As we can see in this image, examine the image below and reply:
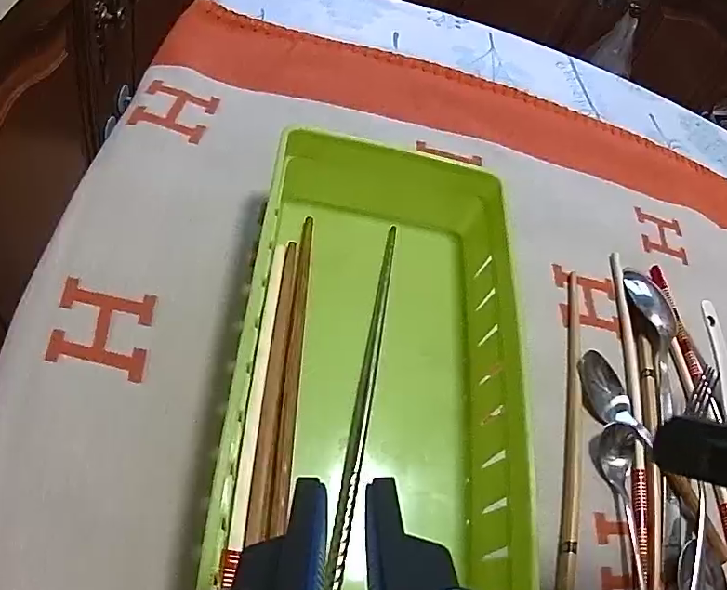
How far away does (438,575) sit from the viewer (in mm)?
81

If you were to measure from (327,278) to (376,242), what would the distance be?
0.125ft

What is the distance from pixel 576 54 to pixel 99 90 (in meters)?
0.831

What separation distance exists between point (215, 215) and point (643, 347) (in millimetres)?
258

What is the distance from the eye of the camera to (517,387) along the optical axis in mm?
229

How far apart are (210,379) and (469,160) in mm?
226

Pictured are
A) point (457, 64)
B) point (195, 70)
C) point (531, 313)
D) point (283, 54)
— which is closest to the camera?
point (531, 313)

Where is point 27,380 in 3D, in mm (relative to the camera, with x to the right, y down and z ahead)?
(-144, 35, 214)

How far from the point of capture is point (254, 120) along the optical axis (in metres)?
0.338

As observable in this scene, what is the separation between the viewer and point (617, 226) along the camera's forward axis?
377 mm

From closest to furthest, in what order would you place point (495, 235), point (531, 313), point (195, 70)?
point (495, 235) < point (531, 313) < point (195, 70)

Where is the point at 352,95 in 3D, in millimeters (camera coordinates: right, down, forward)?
(-7, -137, 376)

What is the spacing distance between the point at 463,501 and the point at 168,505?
126 millimetres

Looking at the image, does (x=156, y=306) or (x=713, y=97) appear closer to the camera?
(x=156, y=306)

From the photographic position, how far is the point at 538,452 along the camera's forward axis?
0.865 ft

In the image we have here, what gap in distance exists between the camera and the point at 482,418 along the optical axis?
0.815 feet

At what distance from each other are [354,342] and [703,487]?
0.210 m

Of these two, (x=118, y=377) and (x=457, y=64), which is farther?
(x=457, y=64)

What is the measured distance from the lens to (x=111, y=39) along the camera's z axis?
0.514m

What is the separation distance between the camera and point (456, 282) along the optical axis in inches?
12.00

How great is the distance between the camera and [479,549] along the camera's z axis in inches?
8.58

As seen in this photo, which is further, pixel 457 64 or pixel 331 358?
pixel 457 64

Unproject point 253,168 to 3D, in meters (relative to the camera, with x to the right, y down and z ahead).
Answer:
(-0.062, -0.072, 0.316)
